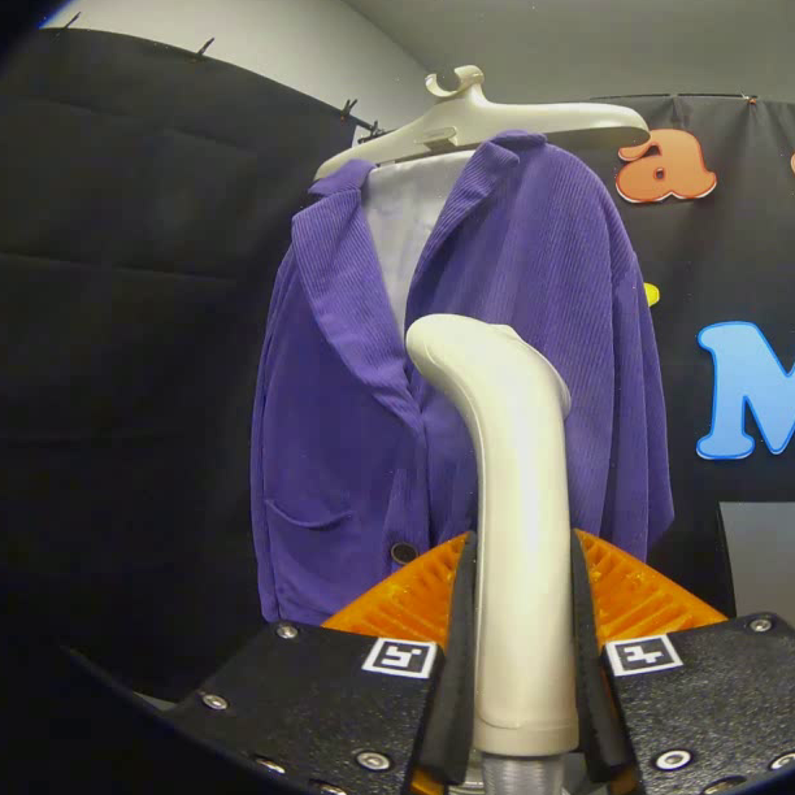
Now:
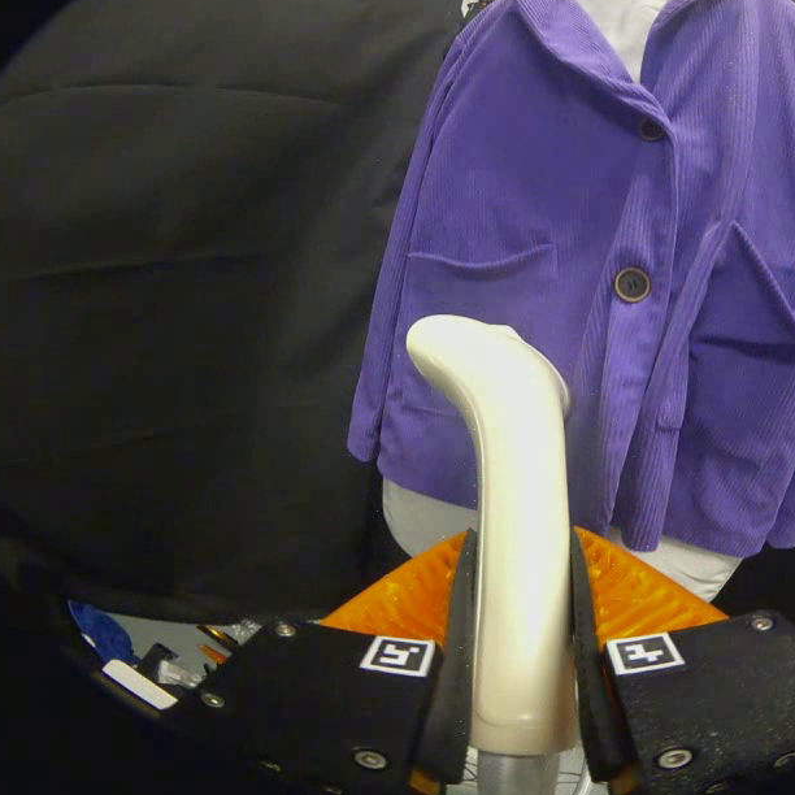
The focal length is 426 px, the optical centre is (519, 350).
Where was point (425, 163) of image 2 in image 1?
[263, 415]
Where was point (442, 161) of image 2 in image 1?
[271, 421]
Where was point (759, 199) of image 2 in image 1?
hidden
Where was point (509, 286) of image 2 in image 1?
[334, 536]
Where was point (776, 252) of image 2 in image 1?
hidden
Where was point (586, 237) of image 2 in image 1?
[373, 506]
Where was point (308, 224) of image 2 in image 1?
[216, 403]
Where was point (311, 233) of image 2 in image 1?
[219, 412]
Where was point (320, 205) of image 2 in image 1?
[224, 385]
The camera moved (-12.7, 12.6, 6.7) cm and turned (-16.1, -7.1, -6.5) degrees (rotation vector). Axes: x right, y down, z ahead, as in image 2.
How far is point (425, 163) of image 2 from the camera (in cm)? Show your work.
In image 1: (263, 415)
Lens distortion: too large to triangulate
Estimated depth ≈ 33.1 cm
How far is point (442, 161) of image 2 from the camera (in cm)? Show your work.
In image 1: (271, 421)
Lens distortion: too large to triangulate
Estimated depth ≈ 31.2 cm
